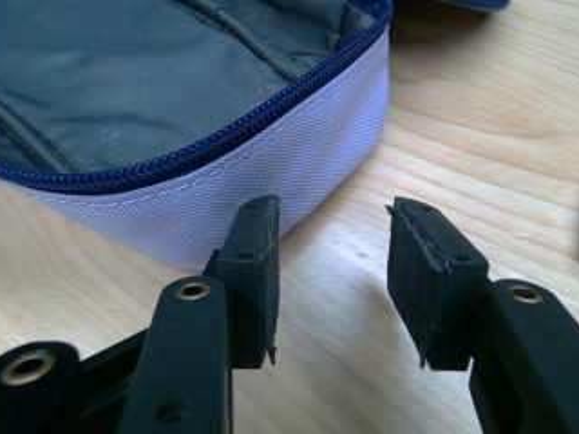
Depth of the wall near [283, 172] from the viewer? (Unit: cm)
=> In this image, the depth of the wall near [283, 172] is roughly 9.3 centimeters.
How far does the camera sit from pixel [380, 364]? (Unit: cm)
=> Pixel [380, 364] has a depth from the camera of 10.5 centimeters.
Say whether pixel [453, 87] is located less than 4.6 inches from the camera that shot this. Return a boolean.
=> false
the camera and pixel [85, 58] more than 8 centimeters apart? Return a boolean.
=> true
